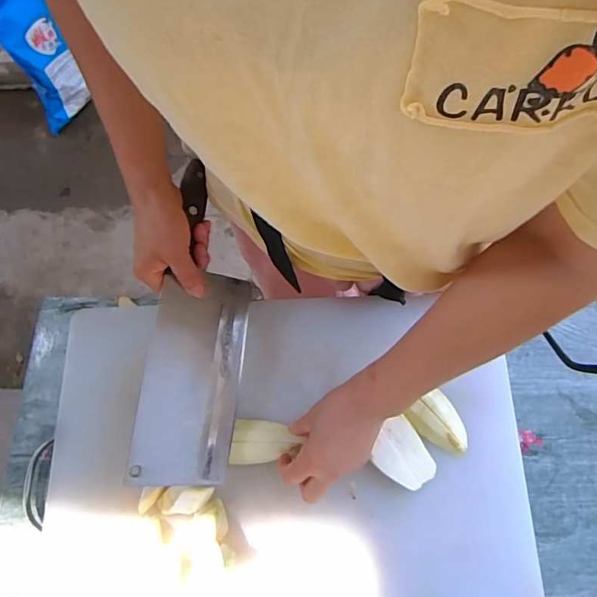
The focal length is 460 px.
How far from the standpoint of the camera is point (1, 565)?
498 millimetres

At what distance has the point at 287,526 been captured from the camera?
1.545 feet

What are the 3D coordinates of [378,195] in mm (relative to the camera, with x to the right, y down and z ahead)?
(42, -54, 233)

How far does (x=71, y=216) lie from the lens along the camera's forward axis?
1377 millimetres

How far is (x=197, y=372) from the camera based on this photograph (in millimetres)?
463

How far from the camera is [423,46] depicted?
14.5 centimetres

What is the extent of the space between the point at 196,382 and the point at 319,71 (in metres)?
0.353

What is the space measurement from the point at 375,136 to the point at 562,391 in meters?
0.446

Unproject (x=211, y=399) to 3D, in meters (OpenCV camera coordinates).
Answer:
(-0.087, 0.101, 0.467)

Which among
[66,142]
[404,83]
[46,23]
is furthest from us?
[66,142]

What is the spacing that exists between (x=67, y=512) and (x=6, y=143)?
1.365 meters

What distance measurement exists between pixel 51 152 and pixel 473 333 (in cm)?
151.2

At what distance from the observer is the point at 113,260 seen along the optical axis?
51.57 inches

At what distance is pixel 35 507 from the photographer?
511 mm

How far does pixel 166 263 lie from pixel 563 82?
36.2 centimetres

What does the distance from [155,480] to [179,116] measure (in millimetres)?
339

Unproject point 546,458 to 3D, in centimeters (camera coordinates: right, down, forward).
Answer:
(26.7, 17.2, 48.5)

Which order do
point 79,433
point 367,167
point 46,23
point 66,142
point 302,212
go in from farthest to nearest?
point 66,142
point 46,23
point 79,433
point 302,212
point 367,167

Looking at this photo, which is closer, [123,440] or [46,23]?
[123,440]

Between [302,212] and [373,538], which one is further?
[373,538]

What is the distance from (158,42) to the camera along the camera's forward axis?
19.0cm

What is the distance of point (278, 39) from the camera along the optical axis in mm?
170
